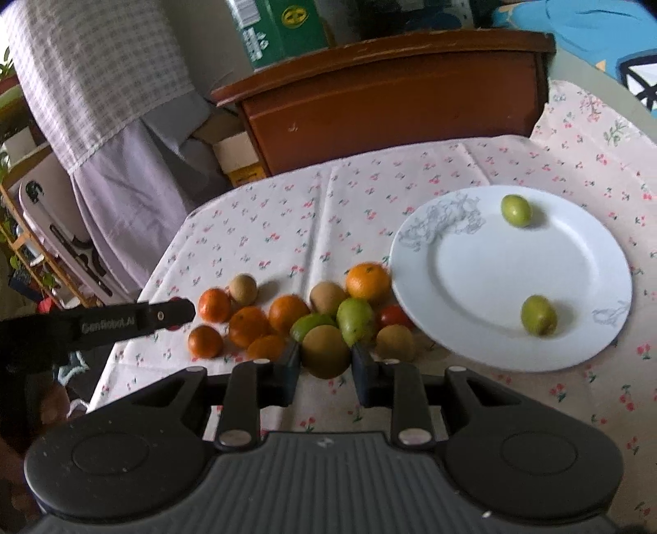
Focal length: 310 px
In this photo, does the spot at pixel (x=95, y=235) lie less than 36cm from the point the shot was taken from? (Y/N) N
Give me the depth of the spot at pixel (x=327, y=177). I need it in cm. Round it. 41cm
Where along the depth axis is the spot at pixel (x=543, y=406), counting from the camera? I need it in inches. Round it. 2in
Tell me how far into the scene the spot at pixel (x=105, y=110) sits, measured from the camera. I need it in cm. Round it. 42cm
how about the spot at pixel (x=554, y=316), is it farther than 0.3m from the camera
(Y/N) N
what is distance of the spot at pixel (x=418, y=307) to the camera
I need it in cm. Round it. 20cm
